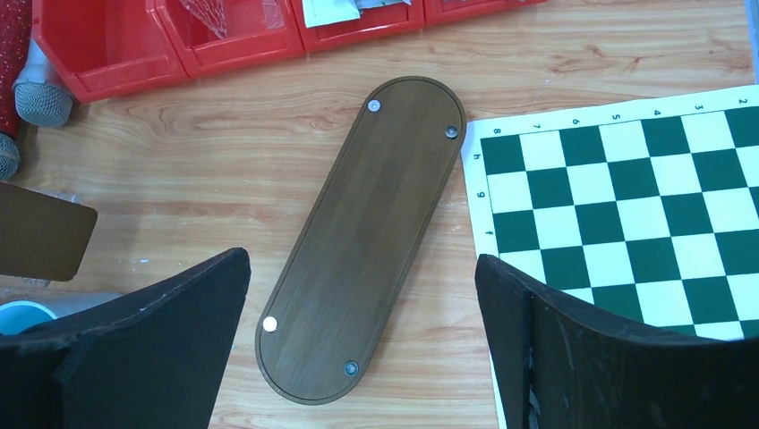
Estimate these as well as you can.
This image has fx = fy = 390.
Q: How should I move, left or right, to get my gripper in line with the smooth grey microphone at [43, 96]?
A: Left
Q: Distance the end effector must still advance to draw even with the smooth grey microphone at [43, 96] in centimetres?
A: Roughly 25.3 centimeters
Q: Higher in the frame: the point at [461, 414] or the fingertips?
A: The fingertips
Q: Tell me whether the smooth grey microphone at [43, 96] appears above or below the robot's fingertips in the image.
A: Above
